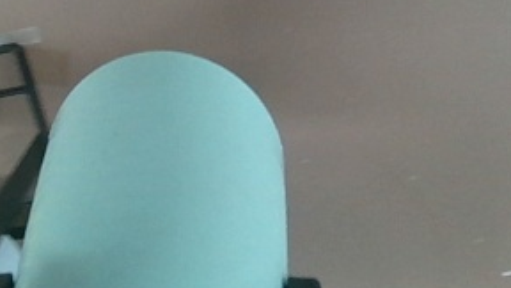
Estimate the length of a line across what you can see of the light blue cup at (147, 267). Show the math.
Real size ≈ 5.6 cm
Opposite edges: (19, 266), (285, 269)
Size in the image = √((285 − 19)² + (269 − 266)²) = 266 px
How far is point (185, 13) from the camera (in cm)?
40.8
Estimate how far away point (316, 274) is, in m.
0.47
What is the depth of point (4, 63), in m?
0.42
